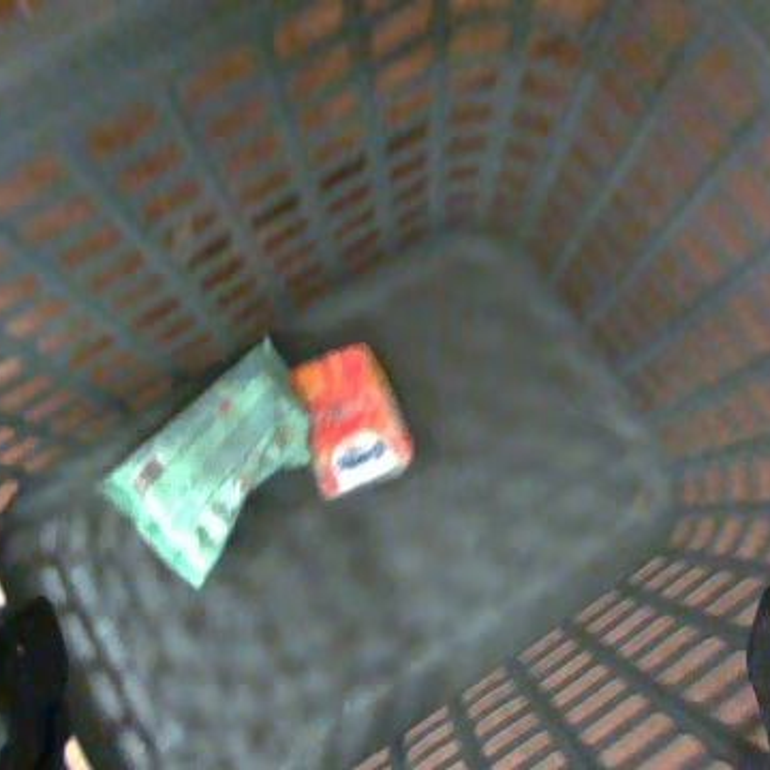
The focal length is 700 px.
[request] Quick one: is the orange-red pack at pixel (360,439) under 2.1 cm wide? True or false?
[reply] False
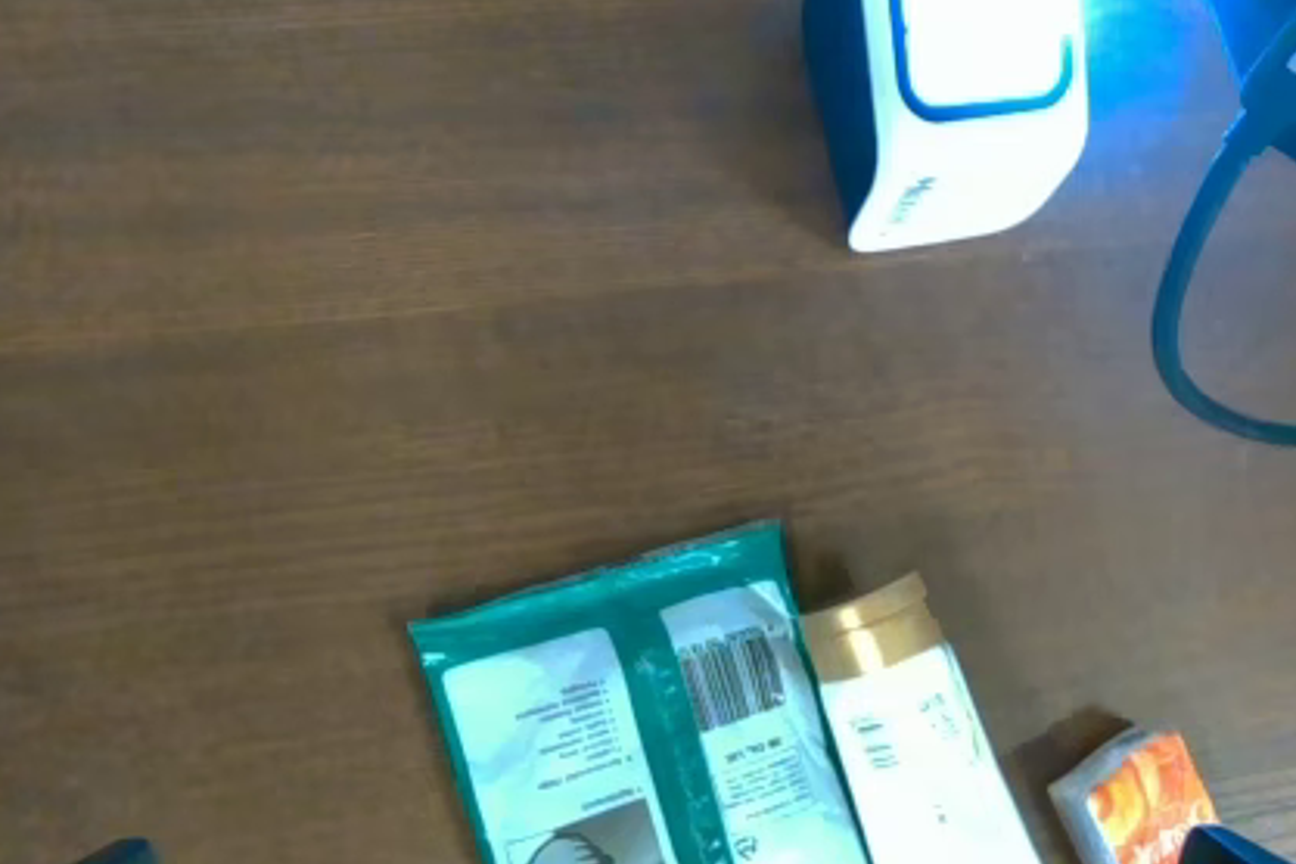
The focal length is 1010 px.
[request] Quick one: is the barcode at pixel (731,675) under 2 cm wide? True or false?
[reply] False
